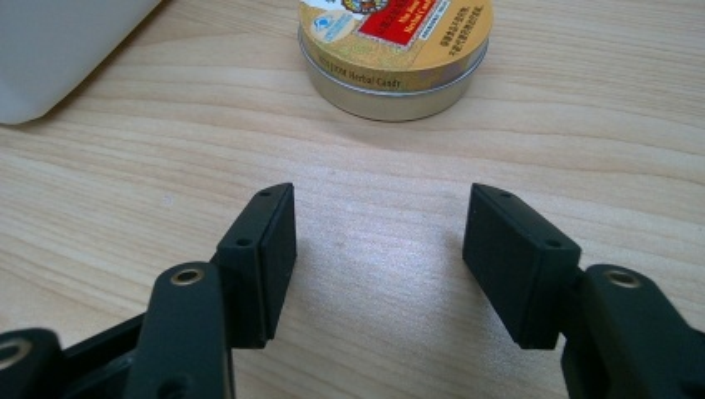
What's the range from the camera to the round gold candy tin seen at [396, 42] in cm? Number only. 12.0
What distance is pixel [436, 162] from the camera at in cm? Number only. 12.5
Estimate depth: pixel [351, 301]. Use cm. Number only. 10.2
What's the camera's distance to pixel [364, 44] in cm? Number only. 12.0
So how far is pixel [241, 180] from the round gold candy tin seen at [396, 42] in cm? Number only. 6.9
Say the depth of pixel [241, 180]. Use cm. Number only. 12.2
